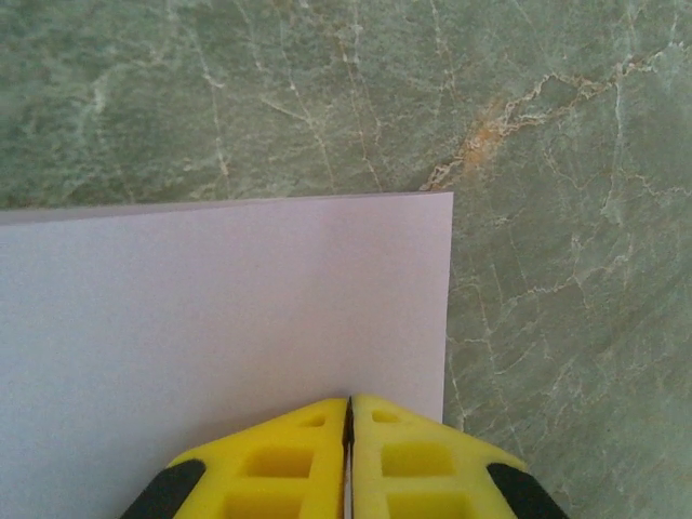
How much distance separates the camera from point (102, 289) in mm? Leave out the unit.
65
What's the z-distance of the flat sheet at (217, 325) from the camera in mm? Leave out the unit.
75
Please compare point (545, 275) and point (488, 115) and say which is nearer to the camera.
point (488, 115)
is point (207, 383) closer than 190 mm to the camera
Yes.
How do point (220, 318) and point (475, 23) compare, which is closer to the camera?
point (220, 318)
